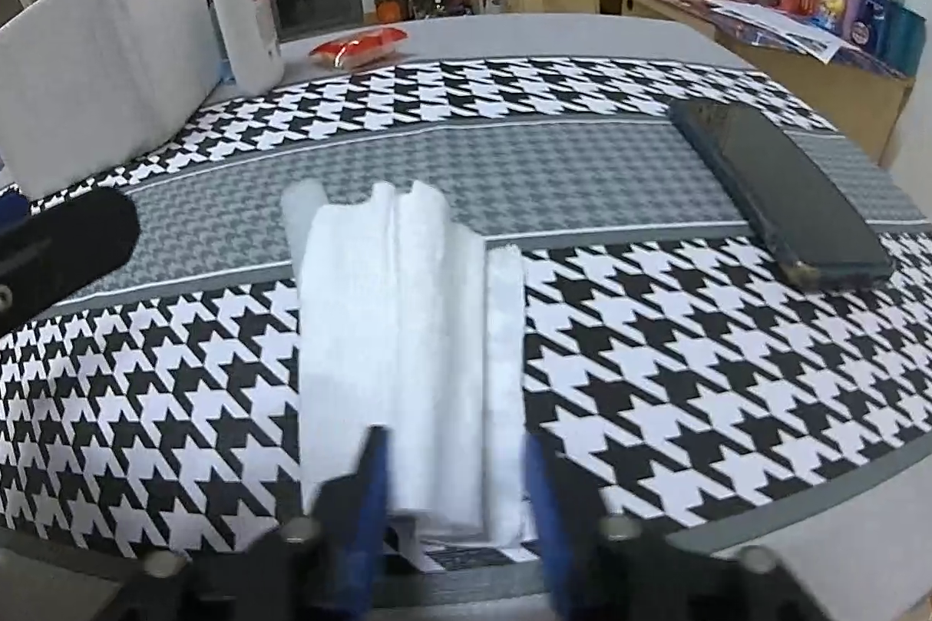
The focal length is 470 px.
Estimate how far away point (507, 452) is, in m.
0.127
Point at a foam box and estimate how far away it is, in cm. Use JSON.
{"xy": [104, 67], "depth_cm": 22.4}
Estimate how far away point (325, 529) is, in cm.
7.9
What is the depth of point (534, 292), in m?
0.171
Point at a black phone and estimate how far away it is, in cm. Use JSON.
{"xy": [825, 248], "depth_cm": 16.1}
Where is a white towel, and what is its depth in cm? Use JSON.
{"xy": [411, 324], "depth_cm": 13.1}
